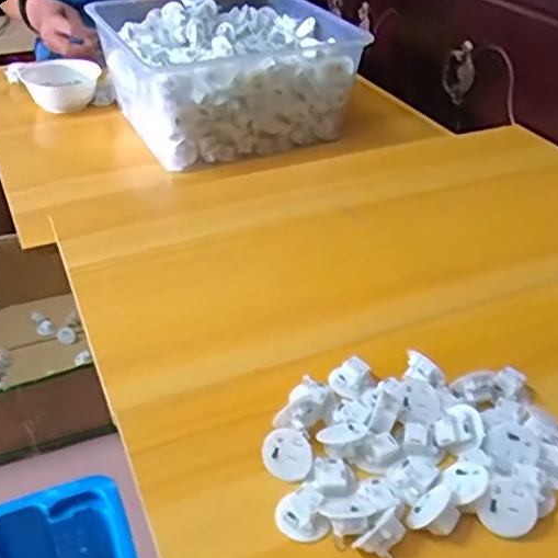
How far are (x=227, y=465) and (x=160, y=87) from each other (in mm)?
496

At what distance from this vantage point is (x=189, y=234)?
68.2 cm

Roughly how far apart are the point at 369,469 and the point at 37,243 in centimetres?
45.9

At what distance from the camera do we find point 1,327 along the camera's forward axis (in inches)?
53.24

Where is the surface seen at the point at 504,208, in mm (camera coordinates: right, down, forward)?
(233, -72, 703)

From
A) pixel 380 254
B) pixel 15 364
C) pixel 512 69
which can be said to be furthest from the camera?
pixel 15 364

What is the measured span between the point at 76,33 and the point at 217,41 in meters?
0.354

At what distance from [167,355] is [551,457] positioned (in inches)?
11.15

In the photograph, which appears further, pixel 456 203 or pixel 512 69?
pixel 512 69

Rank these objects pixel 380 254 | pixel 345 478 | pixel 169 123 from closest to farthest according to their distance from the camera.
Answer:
1. pixel 345 478
2. pixel 380 254
3. pixel 169 123

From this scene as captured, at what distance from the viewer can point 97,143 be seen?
1.002 meters

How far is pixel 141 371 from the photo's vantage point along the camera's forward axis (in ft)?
1.674

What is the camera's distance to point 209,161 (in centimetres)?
86.6

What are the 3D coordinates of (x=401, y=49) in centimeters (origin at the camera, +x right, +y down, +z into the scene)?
(21.5, -40.2, 119.3)

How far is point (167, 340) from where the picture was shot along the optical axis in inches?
21.26

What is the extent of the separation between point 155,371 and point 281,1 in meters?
0.736

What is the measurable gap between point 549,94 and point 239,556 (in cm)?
69.8

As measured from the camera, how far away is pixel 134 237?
66.7 centimetres

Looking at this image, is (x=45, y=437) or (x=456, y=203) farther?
(x=45, y=437)

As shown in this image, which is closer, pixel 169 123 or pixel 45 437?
pixel 169 123

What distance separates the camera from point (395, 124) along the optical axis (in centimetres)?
99.2

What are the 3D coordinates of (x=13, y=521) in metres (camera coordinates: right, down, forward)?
(-0.267, 0.244, 0.681)

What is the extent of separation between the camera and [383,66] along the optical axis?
1.245m
